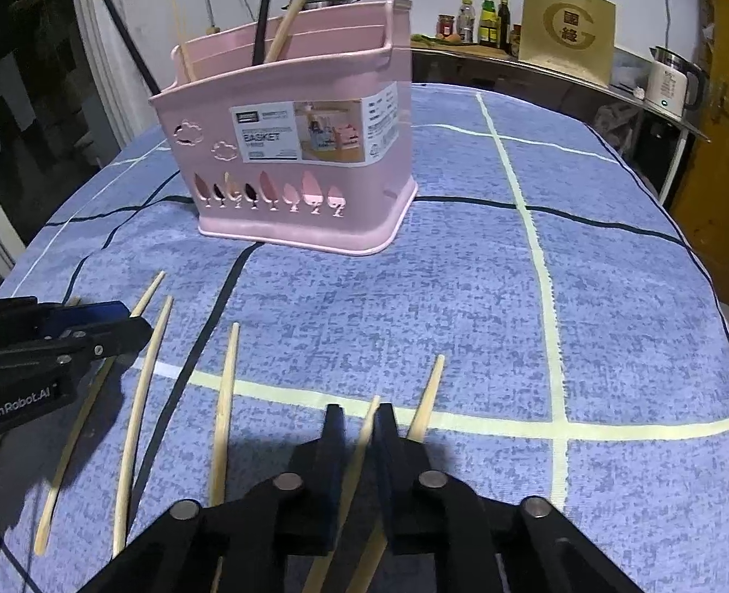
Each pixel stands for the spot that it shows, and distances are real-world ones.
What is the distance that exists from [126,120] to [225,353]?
123.5 centimetres

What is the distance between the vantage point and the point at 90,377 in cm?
14.4

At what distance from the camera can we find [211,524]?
0.189 ft

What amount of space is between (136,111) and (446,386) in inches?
50.50

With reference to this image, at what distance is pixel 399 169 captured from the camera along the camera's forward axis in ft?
0.642

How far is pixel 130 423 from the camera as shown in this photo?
0.406 ft

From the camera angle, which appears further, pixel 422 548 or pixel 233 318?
pixel 233 318

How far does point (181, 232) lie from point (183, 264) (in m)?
0.044

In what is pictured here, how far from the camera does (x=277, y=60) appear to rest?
0.517 feet

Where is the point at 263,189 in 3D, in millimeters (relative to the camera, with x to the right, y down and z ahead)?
(-58, -63, 182)

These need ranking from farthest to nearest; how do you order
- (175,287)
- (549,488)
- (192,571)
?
(175,287) → (549,488) → (192,571)

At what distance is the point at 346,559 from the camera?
0.088m

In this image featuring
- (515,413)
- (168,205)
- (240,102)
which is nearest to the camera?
(515,413)

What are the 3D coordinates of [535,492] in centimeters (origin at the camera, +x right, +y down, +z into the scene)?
(6.4, 7.0, 9.6)

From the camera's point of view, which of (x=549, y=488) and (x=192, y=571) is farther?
(x=549, y=488)

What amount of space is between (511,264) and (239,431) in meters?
0.158

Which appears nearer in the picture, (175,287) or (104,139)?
(175,287)

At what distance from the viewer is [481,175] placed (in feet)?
0.807

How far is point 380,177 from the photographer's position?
0.167 metres

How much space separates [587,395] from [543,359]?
0.089 feet

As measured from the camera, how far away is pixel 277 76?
0.124 m

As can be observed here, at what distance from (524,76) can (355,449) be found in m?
1.459

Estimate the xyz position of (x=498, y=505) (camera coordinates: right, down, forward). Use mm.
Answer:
(34, 50, 66)
